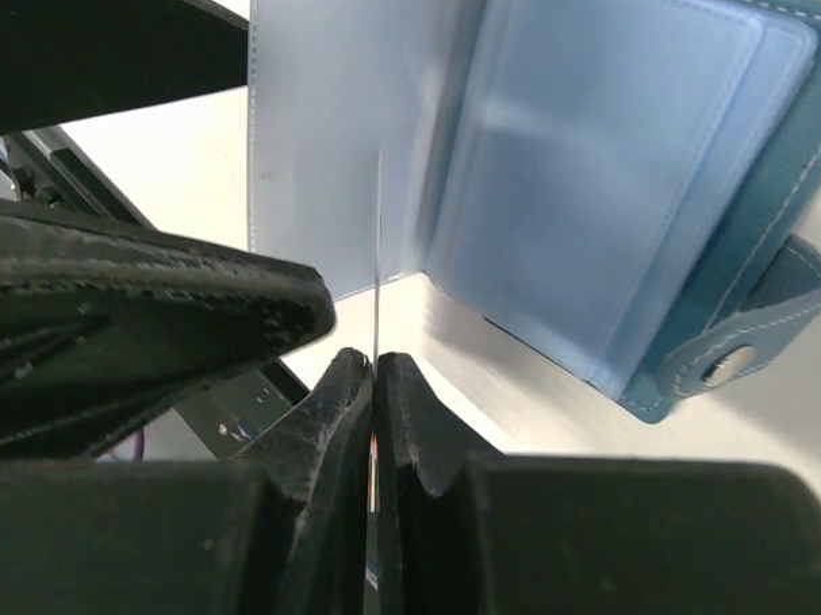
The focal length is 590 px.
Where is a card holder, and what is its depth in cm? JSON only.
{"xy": [586, 120], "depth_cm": 13.2}
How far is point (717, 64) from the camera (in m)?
0.111
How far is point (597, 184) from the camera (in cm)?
13.6
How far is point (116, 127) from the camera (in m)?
0.325
